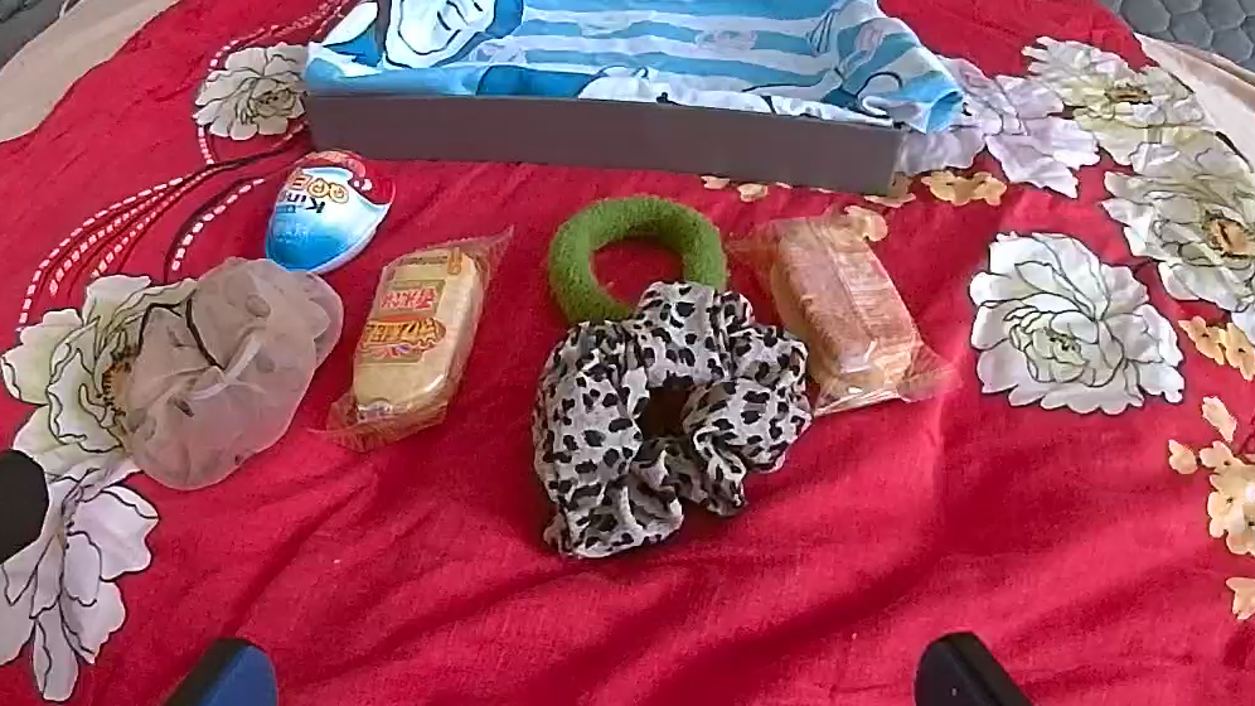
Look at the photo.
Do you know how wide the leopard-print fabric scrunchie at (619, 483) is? 5.9 cm.
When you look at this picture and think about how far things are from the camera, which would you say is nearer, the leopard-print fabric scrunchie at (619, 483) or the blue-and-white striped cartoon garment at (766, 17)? The leopard-print fabric scrunchie.
